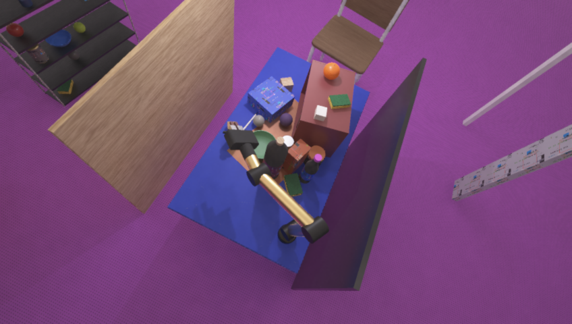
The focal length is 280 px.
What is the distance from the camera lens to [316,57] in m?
2.571

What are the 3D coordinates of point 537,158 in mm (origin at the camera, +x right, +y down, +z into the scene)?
(1445, -17, 1608)

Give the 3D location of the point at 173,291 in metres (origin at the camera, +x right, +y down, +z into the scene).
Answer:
(-0.645, 0.742, 1.606)

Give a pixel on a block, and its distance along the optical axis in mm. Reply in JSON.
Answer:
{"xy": [320, 113], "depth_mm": 1162}

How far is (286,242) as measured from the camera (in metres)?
1.168

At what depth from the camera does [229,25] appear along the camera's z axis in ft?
5.304

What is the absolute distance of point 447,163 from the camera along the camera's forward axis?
7.694 feet

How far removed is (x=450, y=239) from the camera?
205.8cm

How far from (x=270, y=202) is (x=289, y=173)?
16.3cm

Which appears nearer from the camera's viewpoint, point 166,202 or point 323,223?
point 323,223

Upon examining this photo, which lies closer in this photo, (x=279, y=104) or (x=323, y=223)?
(x=323, y=223)

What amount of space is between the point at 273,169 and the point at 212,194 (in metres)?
0.295

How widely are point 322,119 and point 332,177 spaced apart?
1.078ft

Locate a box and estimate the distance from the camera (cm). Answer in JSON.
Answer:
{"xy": [270, 99], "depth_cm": 139.5}

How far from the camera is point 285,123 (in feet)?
4.567

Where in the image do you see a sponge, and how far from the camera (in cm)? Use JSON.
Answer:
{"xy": [293, 184], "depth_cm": 127.9}

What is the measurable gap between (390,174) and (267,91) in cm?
72.8

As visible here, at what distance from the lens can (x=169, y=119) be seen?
1.477m

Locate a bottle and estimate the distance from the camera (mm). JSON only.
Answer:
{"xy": [275, 156], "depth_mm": 1083}

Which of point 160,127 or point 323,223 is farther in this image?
point 160,127

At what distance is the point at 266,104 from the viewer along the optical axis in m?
1.377
